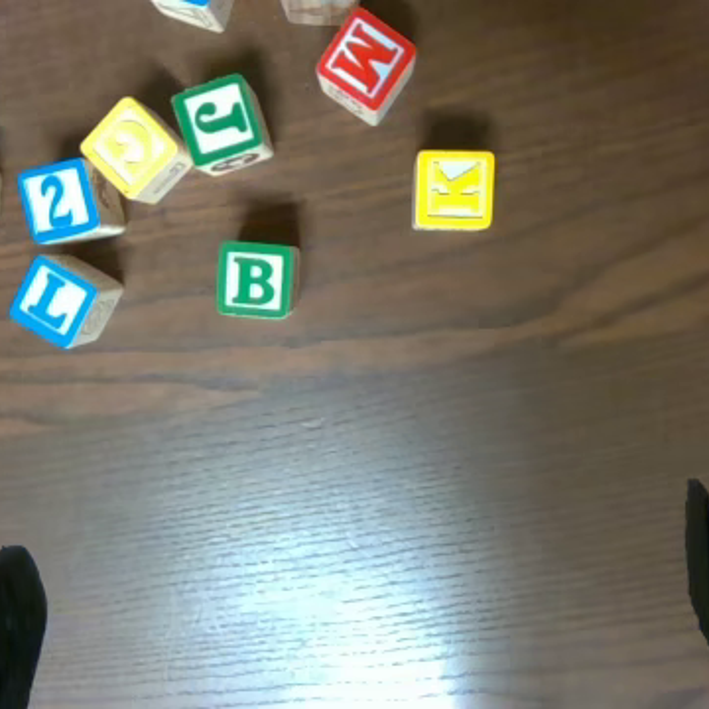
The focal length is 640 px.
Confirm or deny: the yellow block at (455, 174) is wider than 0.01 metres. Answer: yes
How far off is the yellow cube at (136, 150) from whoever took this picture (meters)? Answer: 0.259 metres.
